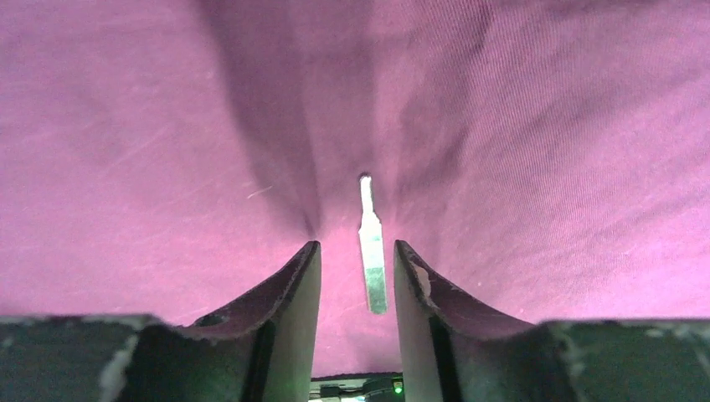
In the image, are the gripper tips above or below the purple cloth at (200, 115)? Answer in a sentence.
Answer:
In the image, the gripper tips are below the purple cloth at (200, 115).
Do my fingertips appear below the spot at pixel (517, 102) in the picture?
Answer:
Yes.
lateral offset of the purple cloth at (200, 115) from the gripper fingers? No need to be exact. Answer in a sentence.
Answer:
The left-right offset of the purple cloth at (200, 115) with respect to the end effector is 5 cm to the left.
